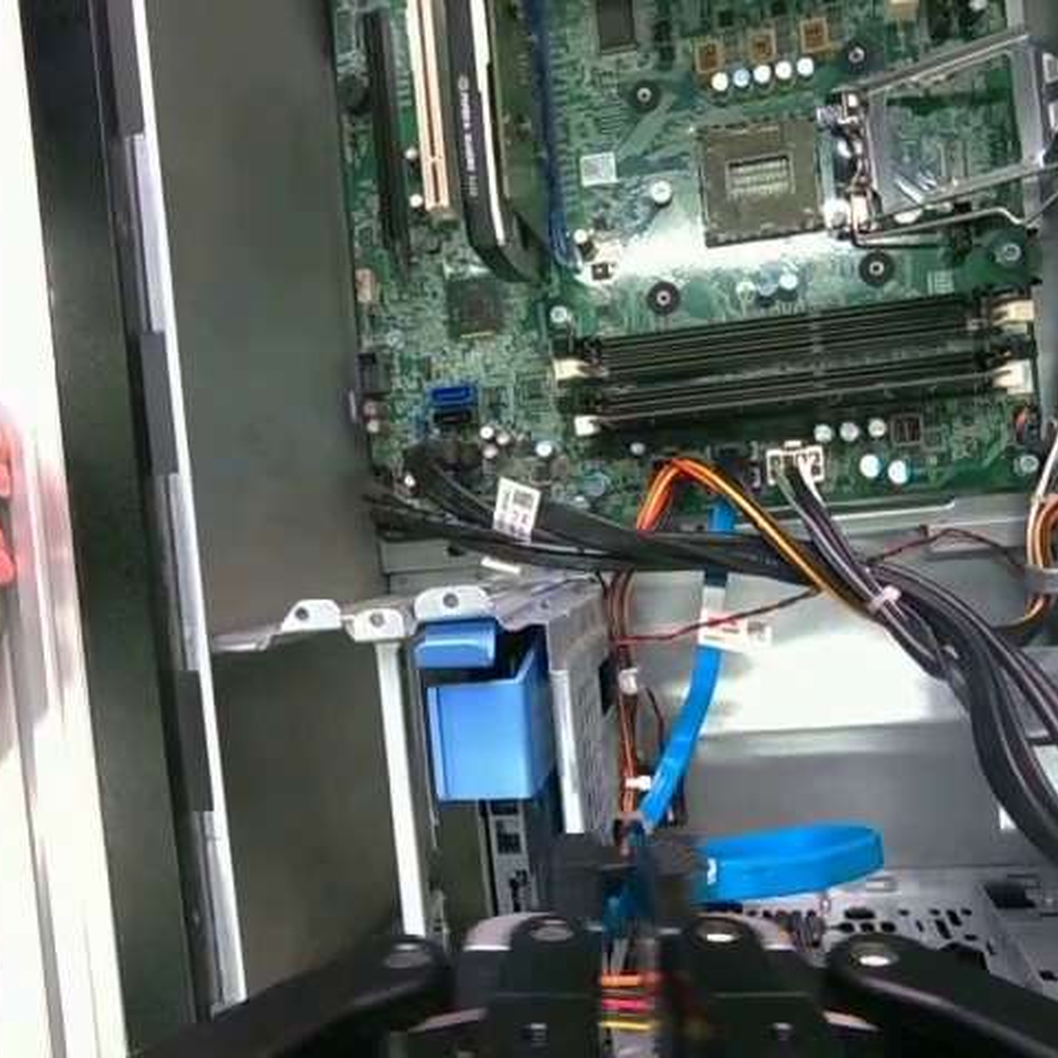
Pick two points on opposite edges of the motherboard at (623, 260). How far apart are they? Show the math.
Physical size ≈ 24.8 cm
Endpoints: (355, 260), (1037, 260)
Apparent size = 1037 - 355 = 682 px
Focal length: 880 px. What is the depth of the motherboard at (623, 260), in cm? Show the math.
Depth = focal length * physical size / apparent size = 880 * 24.8 / 682 = 32.0 cm
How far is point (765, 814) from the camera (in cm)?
33.6
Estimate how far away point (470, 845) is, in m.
0.199
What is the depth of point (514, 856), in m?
0.197
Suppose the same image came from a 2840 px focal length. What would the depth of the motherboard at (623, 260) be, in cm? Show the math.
Depth = focal length * physical size / apparent size = 2840 * 24.8 / 682 = 103.3 cm
